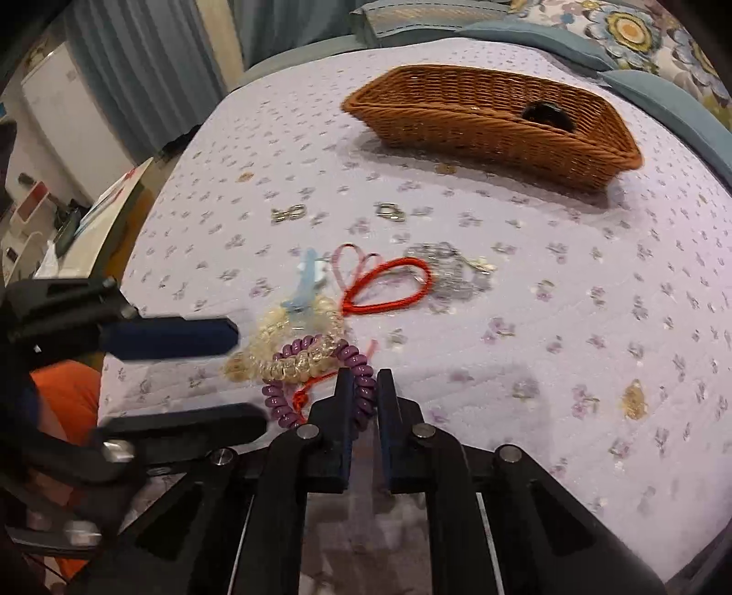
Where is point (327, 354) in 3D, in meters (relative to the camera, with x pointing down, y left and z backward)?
(0.025, 0.018, -0.138)

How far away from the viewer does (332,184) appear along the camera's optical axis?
23.6cm

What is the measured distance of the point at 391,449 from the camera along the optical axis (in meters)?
0.08

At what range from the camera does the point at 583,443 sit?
0.306ft

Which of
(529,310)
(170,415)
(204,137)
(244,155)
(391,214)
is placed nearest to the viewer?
(170,415)

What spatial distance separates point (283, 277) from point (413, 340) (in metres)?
0.10

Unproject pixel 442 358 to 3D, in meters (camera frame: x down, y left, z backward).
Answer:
(0.027, -0.039, -0.137)

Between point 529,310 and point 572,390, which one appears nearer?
point 572,390

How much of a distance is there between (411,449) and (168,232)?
323mm

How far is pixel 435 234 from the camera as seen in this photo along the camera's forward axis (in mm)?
186

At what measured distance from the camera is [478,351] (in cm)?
13.6

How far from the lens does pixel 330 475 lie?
0.07m

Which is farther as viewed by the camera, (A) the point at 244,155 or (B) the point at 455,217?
(A) the point at 244,155

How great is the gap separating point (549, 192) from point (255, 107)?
1.906ft

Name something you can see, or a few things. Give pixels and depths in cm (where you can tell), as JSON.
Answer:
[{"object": "brown wicker basket", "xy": [458, 133], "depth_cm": 20.5}, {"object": "light blue clip", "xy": [307, 279], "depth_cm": 18.1}, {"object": "silver chain", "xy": [449, 270]}, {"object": "purple spiral band", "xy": [279, 403]}, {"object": "clear bead bracelet", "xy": [293, 353]}]

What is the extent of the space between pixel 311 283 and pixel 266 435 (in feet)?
0.32

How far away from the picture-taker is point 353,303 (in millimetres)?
164

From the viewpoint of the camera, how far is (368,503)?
0.10m
